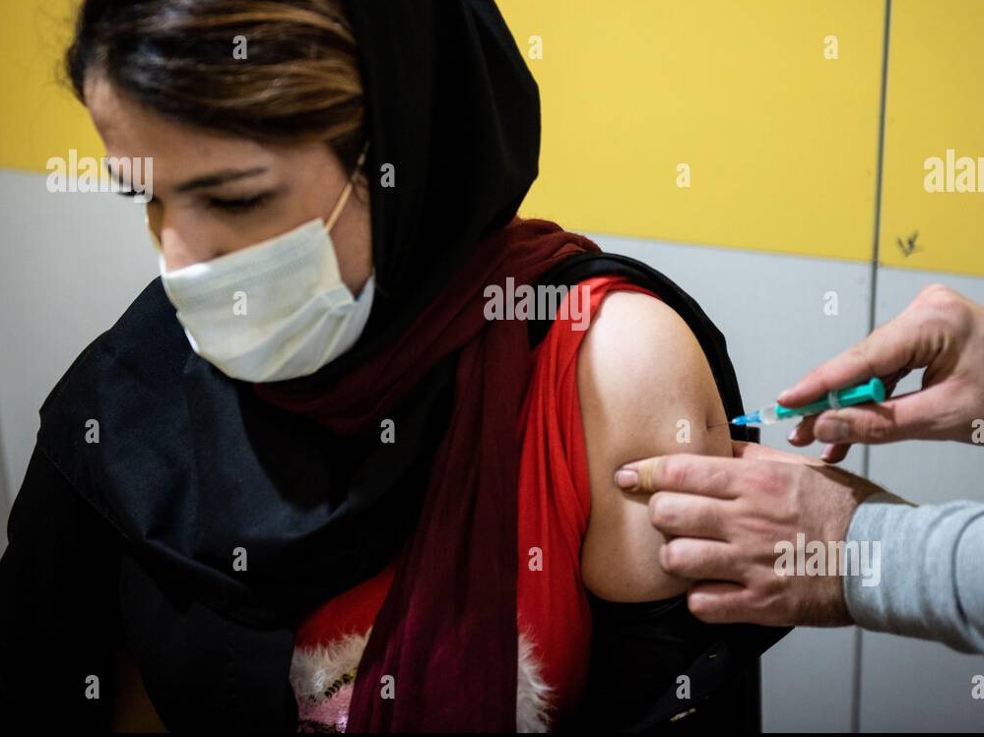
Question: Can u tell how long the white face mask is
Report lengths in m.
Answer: 0.162

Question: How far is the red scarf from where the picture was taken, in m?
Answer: 1.088

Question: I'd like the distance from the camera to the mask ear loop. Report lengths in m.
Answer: 1.034

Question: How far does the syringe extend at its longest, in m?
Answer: 0.129

